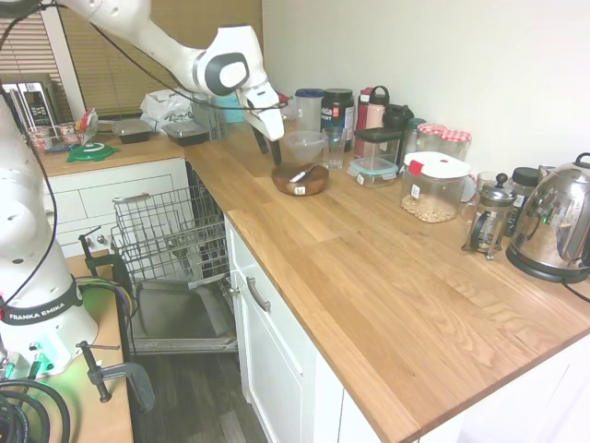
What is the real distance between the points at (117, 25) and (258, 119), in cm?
36.7
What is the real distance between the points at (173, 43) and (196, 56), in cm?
6.4
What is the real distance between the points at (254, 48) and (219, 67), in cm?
11.1
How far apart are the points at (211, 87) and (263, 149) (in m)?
0.29
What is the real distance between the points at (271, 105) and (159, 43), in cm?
26.9
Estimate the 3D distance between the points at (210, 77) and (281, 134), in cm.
21.1
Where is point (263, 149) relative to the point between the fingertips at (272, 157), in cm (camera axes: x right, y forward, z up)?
-2.8, 2.1, 2.5
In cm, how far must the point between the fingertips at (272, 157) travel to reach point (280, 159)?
5.0
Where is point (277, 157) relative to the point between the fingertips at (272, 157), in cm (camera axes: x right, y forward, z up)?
1.6, -5.2, -0.9
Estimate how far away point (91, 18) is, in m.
0.60
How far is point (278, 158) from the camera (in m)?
0.97
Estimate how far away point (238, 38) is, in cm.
77.7
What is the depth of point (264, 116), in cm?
84.2
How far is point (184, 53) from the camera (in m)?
0.81
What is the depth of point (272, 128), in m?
0.86
